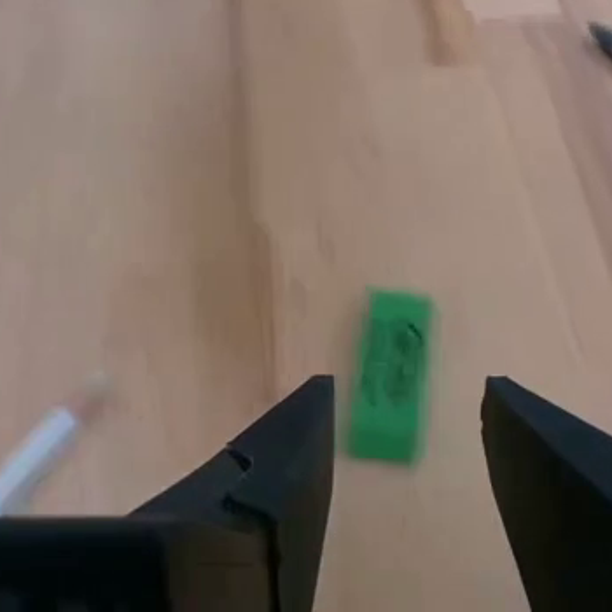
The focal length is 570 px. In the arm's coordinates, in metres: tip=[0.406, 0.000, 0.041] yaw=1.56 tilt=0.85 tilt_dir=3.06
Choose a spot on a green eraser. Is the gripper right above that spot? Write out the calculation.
Green eraser: at (392, 376)
Going straight down, the gripper lands at: (388, 450)
Gap right in the image ≈ 0.002 m
Gap up in the image ≈ 0.020 m
Image right, in the arm's axes = (cos(yaw), sin(yaw)) = (cos(1.56), sin(1.56)) = (0.011, 1.000)
Image up, in the arm's axes = (-sin(yaw), cos(yaw)) = (-1.000, 0.011)
Move = gap right × image right + gap up × image up = 0.002 × (0.011, 1.000) + 0.020 × (-1.000, 0.011) = (-0.020, 0.002) m
New position = tip + move = (0.406, 0.000) + (-0.020, 0.002) = (0.386, 0.002) m
Length of the move = √((-0.020)² + 0.002²) = 0.02010 m
Lined up (within 0.02 m)? 0.02010 ≥ 0.02, so no
